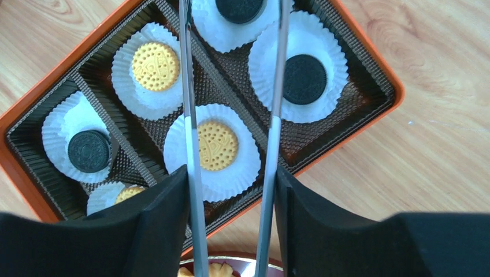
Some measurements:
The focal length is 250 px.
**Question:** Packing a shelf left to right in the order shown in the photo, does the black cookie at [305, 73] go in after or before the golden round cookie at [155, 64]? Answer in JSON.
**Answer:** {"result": "after"}

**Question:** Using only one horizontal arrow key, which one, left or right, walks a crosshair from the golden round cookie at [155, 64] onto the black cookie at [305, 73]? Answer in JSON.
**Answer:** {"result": "right"}

